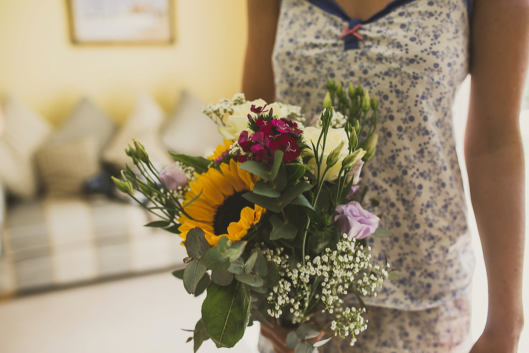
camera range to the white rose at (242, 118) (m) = 0.601
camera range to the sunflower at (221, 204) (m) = 0.622
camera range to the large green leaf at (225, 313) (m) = 0.545
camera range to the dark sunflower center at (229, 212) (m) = 0.618
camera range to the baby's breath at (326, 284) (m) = 0.597
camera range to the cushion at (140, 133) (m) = 2.891
